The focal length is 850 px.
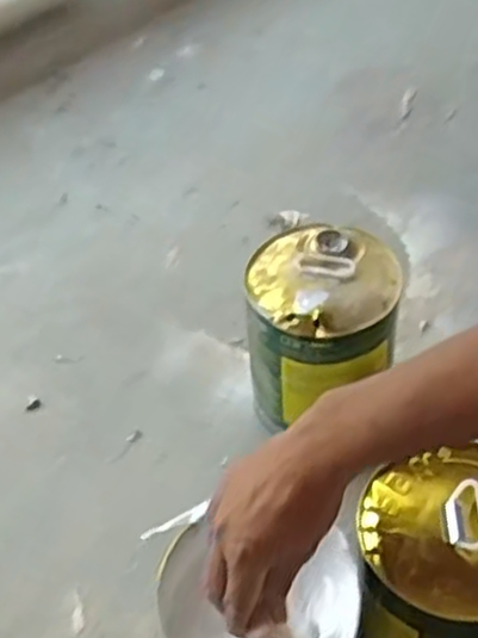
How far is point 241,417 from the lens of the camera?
101.1 cm

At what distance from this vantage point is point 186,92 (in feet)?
4.59

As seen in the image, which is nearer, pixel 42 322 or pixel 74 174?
pixel 42 322

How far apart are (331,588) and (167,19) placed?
130.6cm

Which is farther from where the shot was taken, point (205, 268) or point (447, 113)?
point (447, 113)

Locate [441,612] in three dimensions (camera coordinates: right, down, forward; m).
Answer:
(0.151, 0.219, 0.615)

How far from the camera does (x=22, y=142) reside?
1.48 metres

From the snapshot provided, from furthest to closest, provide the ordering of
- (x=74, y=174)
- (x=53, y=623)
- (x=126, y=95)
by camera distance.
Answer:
1. (x=126, y=95)
2. (x=74, y=174)
3. (x=53, y=623)

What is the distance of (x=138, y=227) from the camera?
1.25 m

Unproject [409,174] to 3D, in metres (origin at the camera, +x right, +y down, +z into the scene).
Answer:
(0.276, -0.233, 1.351)

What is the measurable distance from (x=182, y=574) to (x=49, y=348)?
519 mm

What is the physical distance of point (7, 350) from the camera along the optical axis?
112.3 centimetres

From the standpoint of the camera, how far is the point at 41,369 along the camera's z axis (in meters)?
1.09

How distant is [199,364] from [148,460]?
0.492ft

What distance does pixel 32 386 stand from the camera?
42.13 inches

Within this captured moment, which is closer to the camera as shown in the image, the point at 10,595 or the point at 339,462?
the point at 339,462

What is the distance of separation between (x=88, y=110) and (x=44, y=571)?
0.95 metres

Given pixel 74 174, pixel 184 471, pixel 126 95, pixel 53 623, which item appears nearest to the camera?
pixel 53 623

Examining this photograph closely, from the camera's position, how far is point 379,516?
0.67 m

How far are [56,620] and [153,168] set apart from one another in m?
0.67

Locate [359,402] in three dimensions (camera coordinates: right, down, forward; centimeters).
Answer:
(7.7, 5.3, 53.2)

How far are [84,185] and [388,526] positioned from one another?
0.82 m

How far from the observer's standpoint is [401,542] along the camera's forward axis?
658 millimetres
